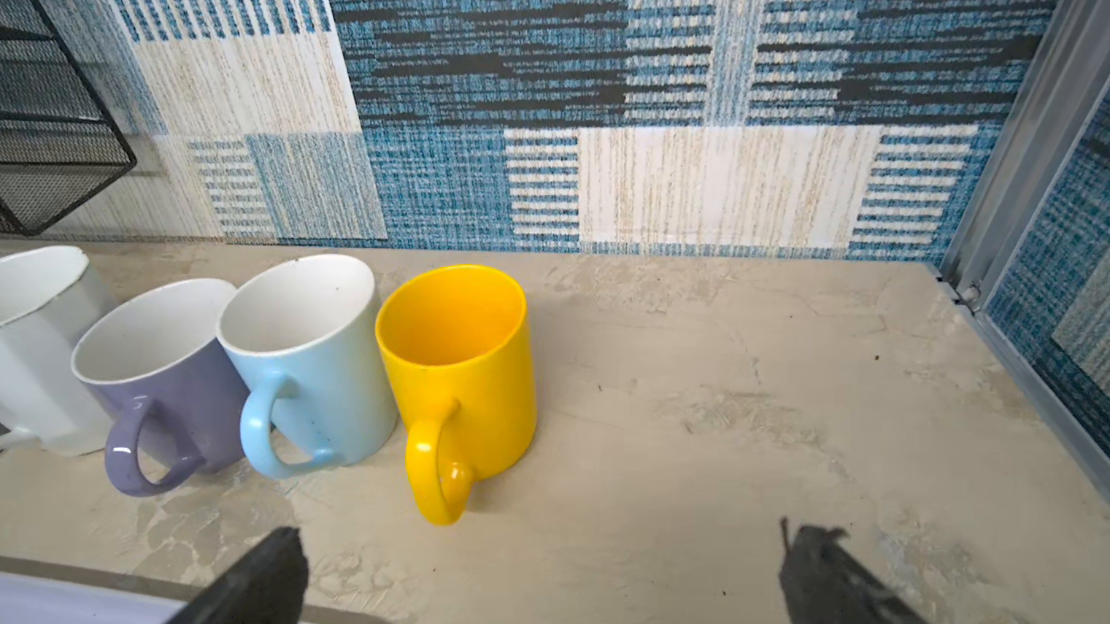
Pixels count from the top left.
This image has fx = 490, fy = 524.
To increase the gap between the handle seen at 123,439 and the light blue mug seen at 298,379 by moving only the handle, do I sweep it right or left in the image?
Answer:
Left
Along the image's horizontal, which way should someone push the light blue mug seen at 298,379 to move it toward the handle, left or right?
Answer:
Left
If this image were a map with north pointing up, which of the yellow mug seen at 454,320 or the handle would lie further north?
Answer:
The yellow mug
